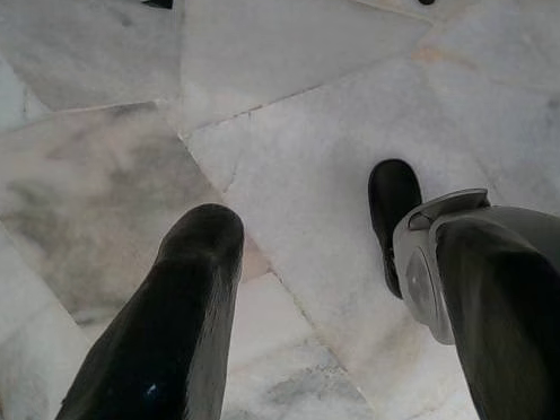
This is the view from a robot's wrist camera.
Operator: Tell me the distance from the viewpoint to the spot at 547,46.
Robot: Around 57.7 centimetres.
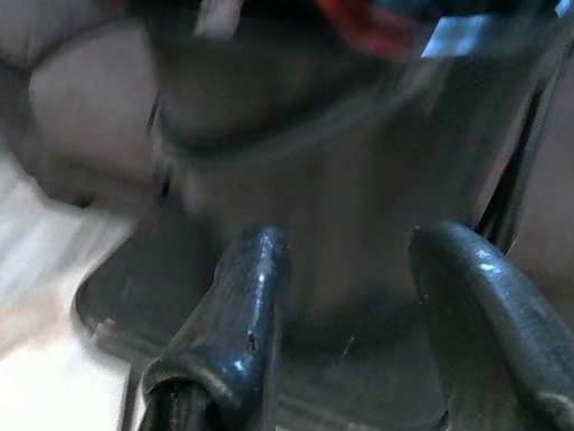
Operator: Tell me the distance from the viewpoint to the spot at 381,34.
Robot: Around 20.5 centimetres.
